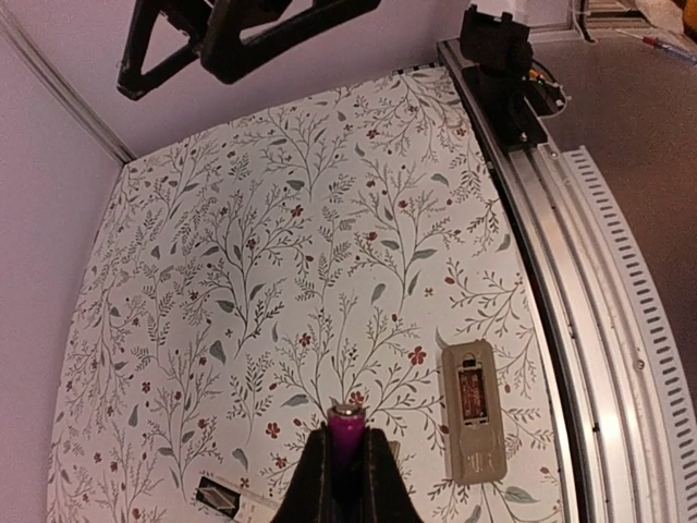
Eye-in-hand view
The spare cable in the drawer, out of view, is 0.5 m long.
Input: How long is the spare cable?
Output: The spare cable is 0.5 m long.
Input: distance camera the metal rail seen at (588, 328)
Output: About 31.0 centimetres
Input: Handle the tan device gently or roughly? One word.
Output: Gently
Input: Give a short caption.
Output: A gripper works above a flower-patterned surface beside a metal rail.
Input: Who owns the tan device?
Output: Can't tell from the photo.
Input: Tell me the distance from the camera to the tan remote control seen at (474, 410).
Output: About 29.3 centimetres
